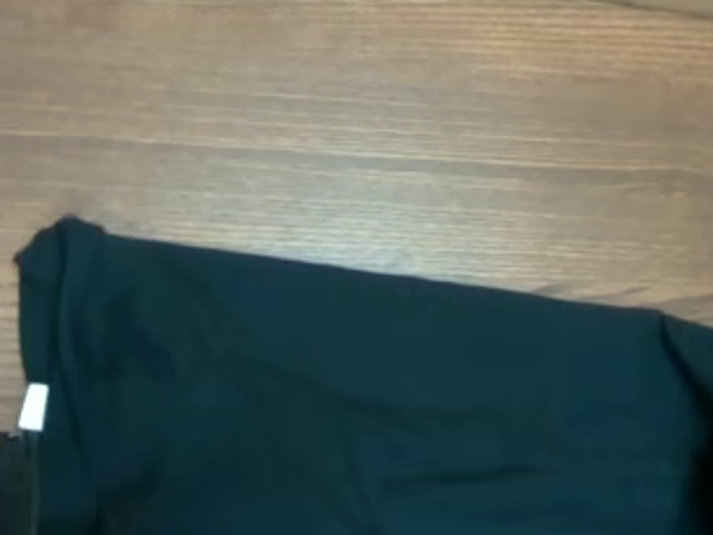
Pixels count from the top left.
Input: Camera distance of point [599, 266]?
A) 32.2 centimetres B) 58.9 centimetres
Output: B)
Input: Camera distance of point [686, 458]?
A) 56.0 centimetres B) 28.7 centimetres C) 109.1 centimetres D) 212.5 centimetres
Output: A)
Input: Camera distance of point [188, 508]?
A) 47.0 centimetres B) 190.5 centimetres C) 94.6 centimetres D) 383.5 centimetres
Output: A)
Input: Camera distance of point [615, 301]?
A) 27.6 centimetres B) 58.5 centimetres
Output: B)
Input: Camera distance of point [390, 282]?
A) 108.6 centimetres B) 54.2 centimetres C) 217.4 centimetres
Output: B)
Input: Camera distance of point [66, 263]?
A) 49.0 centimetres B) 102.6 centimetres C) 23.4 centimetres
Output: A)
